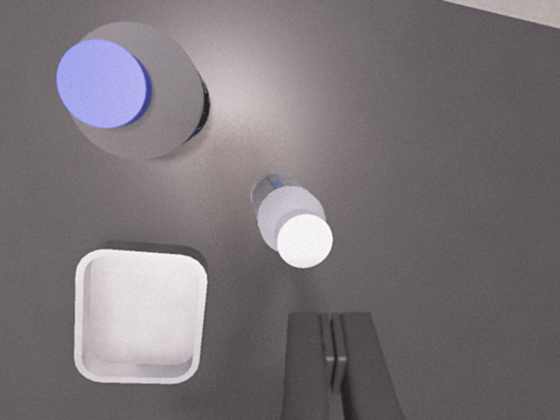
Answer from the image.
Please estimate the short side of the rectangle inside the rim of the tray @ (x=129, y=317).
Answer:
about 9 cm
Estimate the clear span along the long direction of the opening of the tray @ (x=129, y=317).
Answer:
about 11 cm
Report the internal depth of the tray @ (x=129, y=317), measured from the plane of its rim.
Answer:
about 2 cm
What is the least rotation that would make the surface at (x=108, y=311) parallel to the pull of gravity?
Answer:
about 90 degrees
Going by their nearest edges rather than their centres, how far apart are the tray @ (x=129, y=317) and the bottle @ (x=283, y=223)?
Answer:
about 6 cm
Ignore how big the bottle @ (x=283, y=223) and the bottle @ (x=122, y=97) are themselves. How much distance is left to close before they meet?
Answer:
about 6 cm
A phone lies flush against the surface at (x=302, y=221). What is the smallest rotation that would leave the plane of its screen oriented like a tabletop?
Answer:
about 0 degrees
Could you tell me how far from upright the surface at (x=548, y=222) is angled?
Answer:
about 90 degrees
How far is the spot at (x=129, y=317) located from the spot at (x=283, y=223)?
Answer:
about 20 cm
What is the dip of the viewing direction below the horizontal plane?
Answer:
about 74 degrees
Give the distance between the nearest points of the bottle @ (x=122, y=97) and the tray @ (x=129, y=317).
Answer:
about 8 cm
